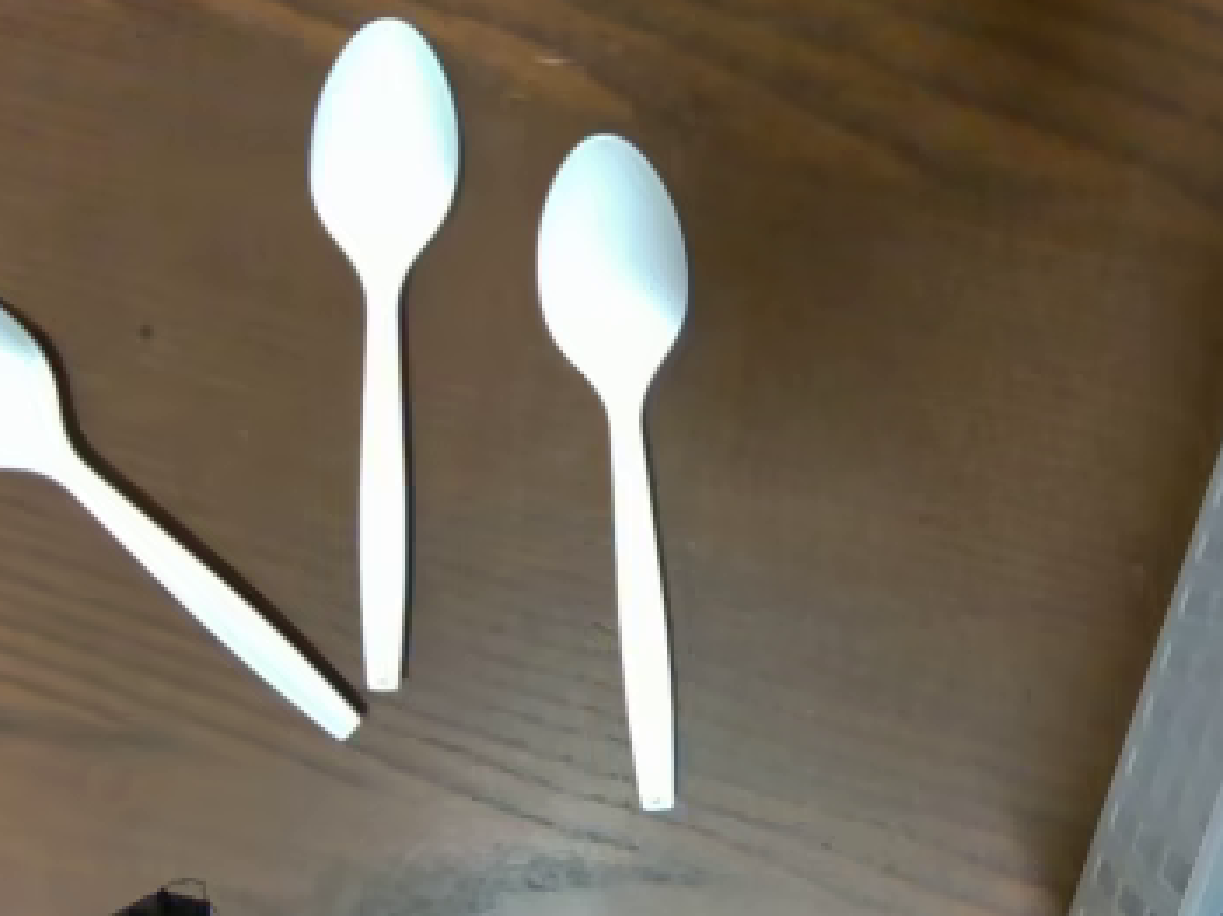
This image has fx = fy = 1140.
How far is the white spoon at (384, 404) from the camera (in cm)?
28.7
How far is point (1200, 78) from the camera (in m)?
0.278
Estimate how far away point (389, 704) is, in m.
0.290
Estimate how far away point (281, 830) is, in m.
0.292
